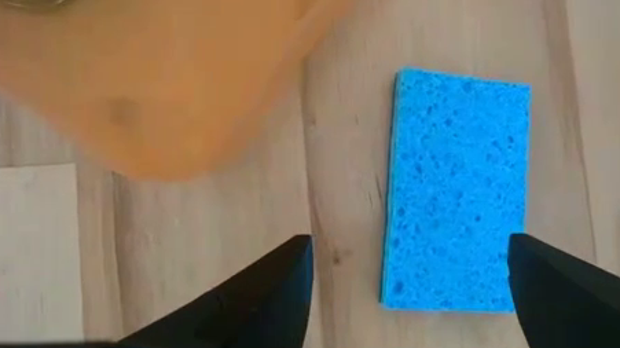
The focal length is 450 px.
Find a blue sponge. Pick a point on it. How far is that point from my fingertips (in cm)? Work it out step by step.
Where the fingertips would meet: at (414, 258), depth ≈ 11.0 cm
Blue sponge: at (458, 190), depth ≈ 19.3 cm
Ahead = object depth - fingertip depth = 19.3 - 11.0 = 8.3 cm
Right of the fingertips ≈ 2.7 cm
Down from the fingertips ≈ -1.5 cm
Straight-line distance = sqrt(ahead^2 + right^2 + down^2) = sqrt(8.3^2 + 2.7^2 + (-1.5)^2) = 8.9 cm
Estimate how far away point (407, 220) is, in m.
0.188
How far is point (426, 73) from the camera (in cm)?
19.4
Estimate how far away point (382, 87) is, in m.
0.206
